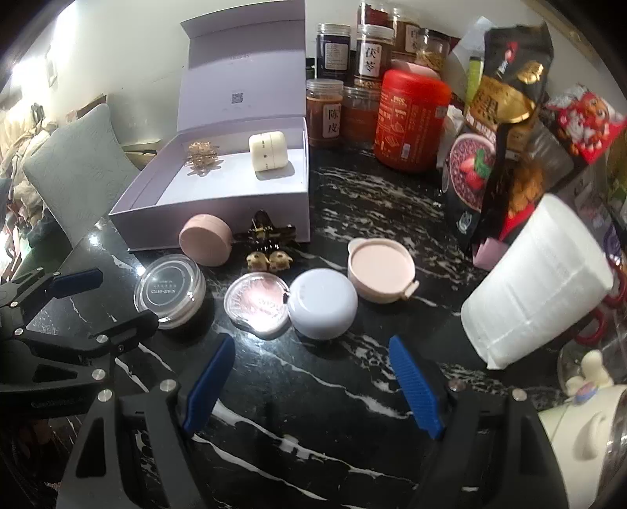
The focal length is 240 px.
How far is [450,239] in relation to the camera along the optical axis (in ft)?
0.804

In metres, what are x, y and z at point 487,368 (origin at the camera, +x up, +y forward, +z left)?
(-0.085, 0.155, -0.153)

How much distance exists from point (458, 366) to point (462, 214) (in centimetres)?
16.4

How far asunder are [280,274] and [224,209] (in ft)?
0.257

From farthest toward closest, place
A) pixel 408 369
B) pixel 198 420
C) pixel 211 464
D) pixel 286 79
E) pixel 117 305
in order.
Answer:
1. pixel 286 79
2. pixel 117 305
3. pixel 211 464
4. pixel 408 369
5. pixel 198 420

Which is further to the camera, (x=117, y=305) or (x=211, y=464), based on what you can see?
(x=117, y=305)

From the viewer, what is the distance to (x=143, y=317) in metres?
0.120

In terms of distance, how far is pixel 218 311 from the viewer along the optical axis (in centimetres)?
19.2

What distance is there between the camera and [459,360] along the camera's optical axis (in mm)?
163

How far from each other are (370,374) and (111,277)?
0.952ft

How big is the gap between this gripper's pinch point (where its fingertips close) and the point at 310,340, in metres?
0.052

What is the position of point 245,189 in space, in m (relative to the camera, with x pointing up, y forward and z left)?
(0.105, 0.290, 0.086)

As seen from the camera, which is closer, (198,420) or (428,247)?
(198,420)

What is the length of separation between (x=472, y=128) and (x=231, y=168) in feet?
1.081

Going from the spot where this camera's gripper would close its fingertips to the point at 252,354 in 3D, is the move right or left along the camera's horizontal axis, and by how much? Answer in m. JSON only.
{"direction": "left", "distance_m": 0.045}

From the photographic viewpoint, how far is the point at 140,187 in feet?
0.800

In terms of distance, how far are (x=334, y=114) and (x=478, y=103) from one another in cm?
22.1

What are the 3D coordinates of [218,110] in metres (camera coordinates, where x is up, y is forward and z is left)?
(0.264, 0.310, 0.153)

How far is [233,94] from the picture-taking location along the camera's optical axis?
301 millimetres

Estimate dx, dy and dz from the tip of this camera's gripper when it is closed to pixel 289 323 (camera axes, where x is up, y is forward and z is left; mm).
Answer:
(-5, 58, 19)

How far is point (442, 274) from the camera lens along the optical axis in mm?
215

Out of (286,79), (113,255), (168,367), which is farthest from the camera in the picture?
(286,79)

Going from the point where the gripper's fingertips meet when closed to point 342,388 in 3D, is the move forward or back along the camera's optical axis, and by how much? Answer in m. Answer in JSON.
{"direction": "forward", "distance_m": 0.027}

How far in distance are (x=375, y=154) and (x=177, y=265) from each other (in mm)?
328

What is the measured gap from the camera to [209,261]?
0.212 metres

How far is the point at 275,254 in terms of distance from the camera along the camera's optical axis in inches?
7.96

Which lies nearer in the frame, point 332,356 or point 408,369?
point 408,369
